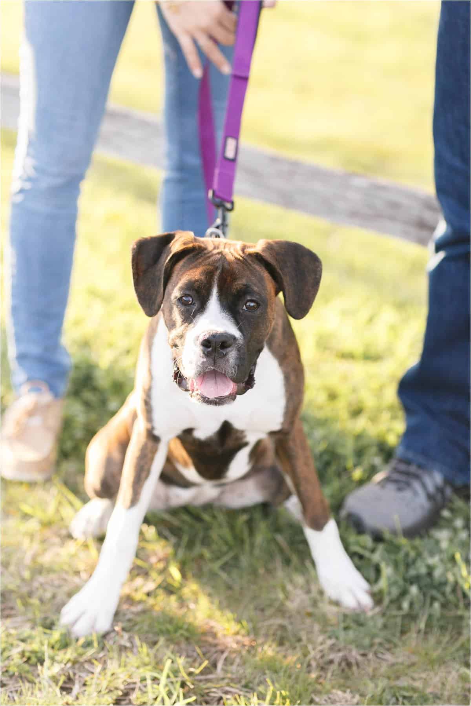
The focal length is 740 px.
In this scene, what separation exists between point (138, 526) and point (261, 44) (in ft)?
39.2

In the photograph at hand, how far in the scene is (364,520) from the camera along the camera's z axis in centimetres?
314

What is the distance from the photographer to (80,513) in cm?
311

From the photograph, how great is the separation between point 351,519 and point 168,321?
136 centimetres

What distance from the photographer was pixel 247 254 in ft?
7.62

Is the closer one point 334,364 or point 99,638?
point 99,638

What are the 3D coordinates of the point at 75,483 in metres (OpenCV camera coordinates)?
(-0.75, 0.61, 3.45)

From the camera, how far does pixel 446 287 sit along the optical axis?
3.15 m

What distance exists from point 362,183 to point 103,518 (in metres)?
2.92

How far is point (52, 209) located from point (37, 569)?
149cm

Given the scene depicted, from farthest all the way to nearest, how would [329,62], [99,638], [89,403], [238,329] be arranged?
[329,62], [89,403], [99,638], [238,329]

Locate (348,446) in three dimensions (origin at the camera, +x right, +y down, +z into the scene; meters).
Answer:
(0.55, 0.46, 3.58)

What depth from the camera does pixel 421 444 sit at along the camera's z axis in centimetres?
339

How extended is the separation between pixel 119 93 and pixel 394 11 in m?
6.72

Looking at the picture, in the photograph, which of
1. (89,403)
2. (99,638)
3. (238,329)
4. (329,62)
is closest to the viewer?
(238,329)

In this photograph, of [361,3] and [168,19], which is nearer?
[168,19]

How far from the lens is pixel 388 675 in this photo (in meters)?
2.55

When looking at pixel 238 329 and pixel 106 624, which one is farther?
pixel 106 624

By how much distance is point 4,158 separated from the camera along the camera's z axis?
686 centimetres

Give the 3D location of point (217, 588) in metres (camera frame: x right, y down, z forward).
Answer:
(-0.07, 0.93, 2.89)

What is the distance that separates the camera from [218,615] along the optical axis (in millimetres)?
2777

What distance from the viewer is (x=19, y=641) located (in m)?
2.61

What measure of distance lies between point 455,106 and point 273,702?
2.28 metres
